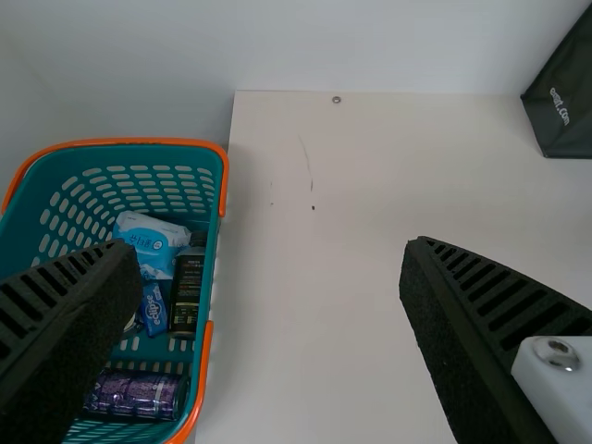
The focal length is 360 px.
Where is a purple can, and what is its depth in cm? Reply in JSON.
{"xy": [139, 393], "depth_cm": 46.8}
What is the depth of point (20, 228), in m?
0.44
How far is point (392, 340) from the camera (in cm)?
42.1
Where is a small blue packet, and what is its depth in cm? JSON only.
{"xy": [153, 309], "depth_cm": 55.3}
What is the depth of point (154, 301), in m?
0.56
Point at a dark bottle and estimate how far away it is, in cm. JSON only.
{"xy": [186, 289], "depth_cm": 52.3}
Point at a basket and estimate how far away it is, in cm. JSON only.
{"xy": [68, 191], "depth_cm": 52.3}
